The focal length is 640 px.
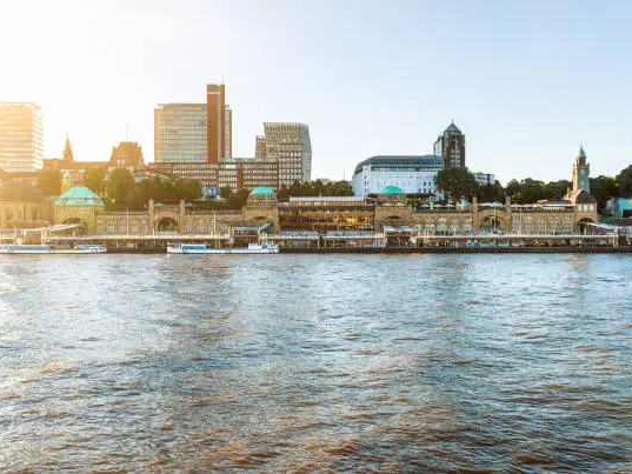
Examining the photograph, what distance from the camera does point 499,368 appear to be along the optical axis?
26.2m

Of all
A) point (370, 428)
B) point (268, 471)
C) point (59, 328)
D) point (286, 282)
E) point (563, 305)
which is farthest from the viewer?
point (286, 282)

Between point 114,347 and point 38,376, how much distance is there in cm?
564

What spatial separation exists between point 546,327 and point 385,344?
35.1 ft

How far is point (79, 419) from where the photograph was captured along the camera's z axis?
64.6 ft

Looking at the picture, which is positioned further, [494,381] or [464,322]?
[464,322]

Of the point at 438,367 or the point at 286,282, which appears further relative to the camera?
the point at 286,282

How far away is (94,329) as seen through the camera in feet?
114

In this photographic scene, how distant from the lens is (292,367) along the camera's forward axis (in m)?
26.1

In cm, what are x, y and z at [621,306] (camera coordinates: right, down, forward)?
(2129, 484, 4489)

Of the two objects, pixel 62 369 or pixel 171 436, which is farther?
pixel 62 369

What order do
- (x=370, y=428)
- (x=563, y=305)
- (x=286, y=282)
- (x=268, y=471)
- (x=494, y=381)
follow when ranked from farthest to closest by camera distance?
1. (x=286, y=282)
2. (x=563, y=305)
3. (x=494, y=381)
4. (x=370, y=428)
5. (x=268, y=471)

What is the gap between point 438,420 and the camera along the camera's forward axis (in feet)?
64.9

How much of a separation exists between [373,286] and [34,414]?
4027cm

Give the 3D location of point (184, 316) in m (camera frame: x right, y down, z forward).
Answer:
(-8.21, 4.99, 39.80)

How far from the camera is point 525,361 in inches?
1078

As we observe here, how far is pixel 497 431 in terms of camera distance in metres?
18.9

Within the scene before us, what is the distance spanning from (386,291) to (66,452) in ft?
128

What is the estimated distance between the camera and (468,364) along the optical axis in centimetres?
2700

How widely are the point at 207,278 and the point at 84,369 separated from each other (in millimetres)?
41053

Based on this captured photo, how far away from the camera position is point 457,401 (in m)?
21.7

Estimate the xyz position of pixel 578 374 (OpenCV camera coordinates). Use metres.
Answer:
(10.30, 5.41, 25.30)

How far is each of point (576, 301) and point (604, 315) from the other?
6835mm
